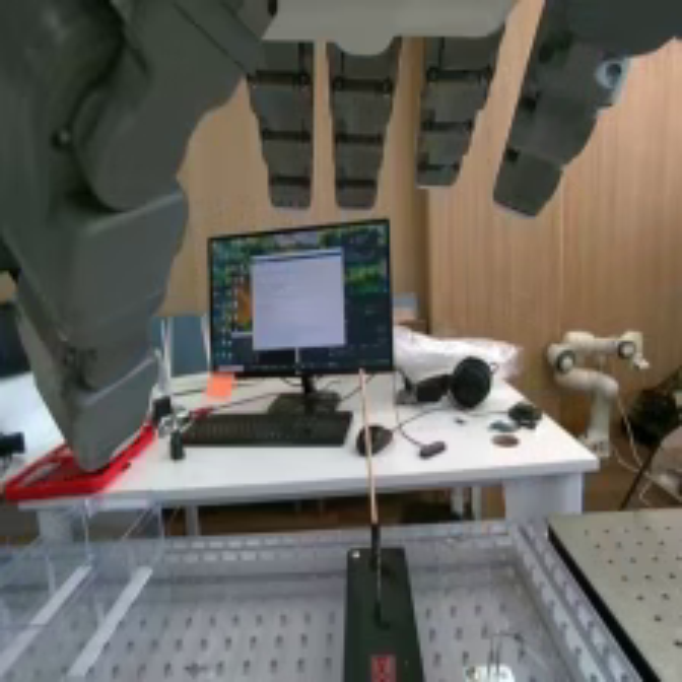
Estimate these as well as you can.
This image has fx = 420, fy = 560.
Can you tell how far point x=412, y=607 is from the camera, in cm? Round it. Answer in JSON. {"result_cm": 42}
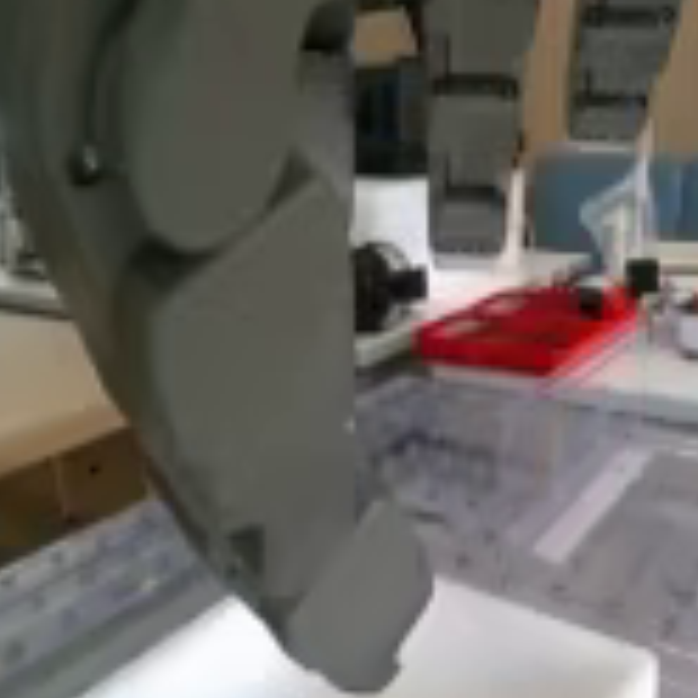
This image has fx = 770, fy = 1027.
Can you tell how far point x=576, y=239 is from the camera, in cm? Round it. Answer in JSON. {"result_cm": 271}
